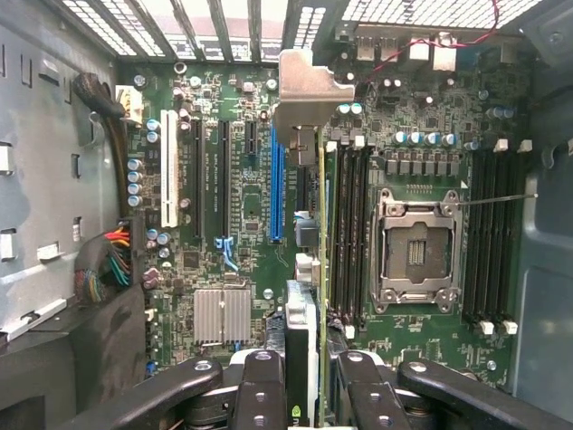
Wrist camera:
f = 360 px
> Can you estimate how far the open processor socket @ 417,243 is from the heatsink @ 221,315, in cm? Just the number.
16.9
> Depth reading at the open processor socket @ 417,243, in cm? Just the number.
29.1
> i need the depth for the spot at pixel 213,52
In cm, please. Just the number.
25.5
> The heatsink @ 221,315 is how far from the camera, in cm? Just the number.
28.3
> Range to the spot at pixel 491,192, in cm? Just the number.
29.2
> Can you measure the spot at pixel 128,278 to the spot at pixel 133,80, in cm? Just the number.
14.9
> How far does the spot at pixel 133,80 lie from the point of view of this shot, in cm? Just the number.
26.9
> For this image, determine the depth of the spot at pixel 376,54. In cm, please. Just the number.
26.8
